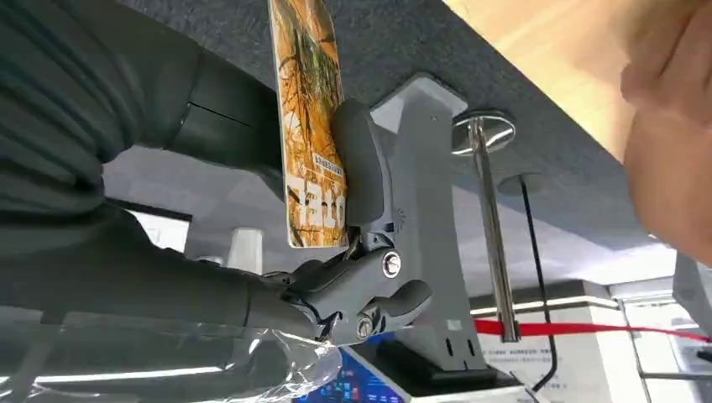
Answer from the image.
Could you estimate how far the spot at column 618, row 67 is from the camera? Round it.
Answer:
0.29 m.
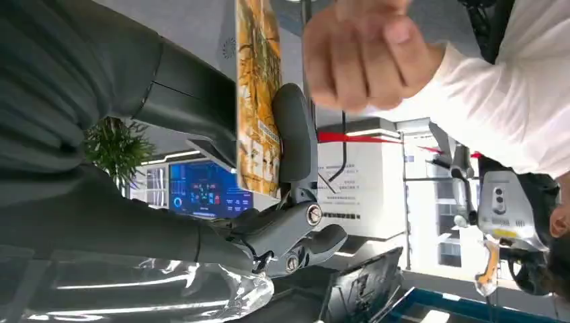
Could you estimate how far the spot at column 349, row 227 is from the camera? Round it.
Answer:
5.37 m.
